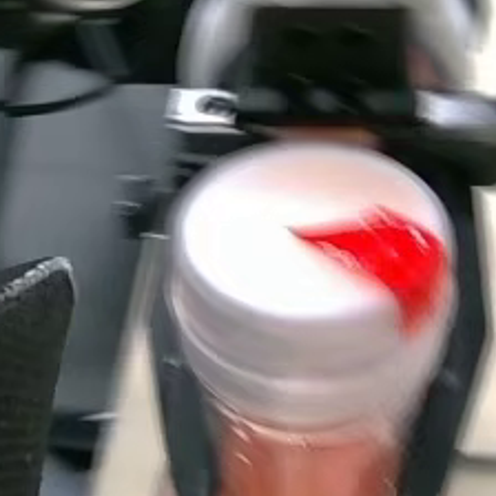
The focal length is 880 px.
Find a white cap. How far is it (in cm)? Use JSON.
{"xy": [295, 337], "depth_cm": 10.3}
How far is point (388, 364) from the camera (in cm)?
10.9
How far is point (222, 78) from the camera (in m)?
0.180
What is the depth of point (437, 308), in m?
0.112
